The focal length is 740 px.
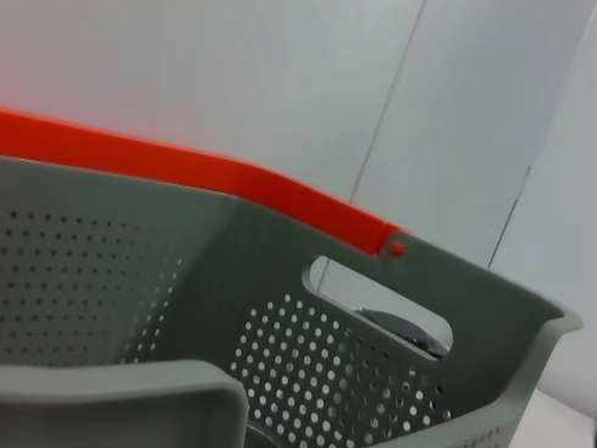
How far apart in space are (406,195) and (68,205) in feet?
1.318

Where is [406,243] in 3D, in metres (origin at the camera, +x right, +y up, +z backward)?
(0.065, -0.012, -0.444)

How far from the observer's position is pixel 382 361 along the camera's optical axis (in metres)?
0.446

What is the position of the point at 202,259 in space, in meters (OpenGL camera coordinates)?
(-0.065, -0.024, -0.501)

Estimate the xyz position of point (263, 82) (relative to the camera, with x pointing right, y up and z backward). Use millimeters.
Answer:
(-25, 102, -531)

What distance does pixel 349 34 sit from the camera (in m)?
0.579

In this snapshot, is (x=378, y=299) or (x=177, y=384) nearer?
(x=177, y=384)

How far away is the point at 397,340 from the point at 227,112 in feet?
0.653

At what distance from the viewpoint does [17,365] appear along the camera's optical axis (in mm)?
437

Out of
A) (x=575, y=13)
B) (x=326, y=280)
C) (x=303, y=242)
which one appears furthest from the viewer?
(x=575, y=13)

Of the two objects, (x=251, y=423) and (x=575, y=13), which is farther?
(x=575, y=13)

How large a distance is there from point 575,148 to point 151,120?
61.2cm

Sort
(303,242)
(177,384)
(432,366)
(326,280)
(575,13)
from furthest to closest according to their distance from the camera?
(575,13) > (326,280) > (303,242) > (432,366) > (177,384)

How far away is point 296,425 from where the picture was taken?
478mm

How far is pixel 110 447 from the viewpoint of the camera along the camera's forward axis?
0.147 m

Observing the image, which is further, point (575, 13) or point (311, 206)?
point (575, 13)

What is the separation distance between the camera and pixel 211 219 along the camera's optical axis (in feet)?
1.624

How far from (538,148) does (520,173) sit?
3.9 centimetres

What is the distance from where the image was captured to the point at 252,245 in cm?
50.1

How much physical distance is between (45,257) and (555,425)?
0.605 metres

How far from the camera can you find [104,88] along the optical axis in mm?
436

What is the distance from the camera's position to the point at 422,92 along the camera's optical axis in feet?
2.263

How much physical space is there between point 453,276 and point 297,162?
212mm
